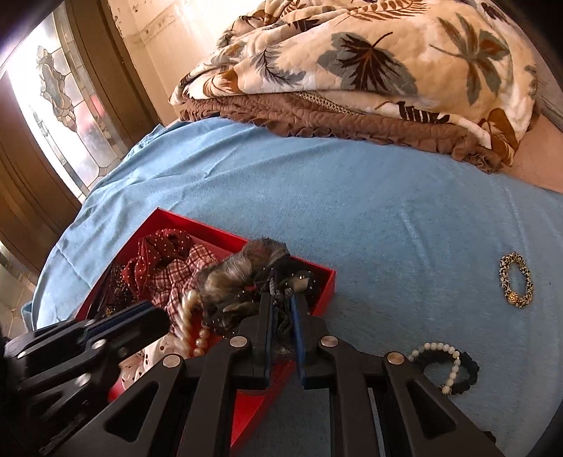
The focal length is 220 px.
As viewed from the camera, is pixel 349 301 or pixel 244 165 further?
pixel 244 165

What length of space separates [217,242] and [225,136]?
27.8cm

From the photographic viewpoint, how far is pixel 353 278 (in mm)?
177

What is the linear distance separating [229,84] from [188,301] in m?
0.396

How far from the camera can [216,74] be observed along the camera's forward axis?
0.340m

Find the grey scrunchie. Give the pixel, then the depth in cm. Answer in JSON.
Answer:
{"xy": [243, 271], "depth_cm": 14.2}

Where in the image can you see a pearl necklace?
(192, 323)

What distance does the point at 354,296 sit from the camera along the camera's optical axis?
167 millimetres

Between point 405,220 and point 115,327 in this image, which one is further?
point 405,220

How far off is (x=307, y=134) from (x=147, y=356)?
0.392 meters

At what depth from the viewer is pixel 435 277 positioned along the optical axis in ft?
0.508

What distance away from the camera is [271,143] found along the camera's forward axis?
0.355m

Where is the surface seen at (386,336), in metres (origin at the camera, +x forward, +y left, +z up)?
(0.140, -0.084, -0.072)

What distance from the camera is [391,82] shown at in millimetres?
203

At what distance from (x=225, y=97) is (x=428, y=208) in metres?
0.481

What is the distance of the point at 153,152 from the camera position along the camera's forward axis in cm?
45.7

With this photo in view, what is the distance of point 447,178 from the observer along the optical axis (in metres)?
0.219

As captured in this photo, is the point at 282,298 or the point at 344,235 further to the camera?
the point at 344,235

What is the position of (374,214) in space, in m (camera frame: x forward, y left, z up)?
(0.213, -0.103, 0.031)
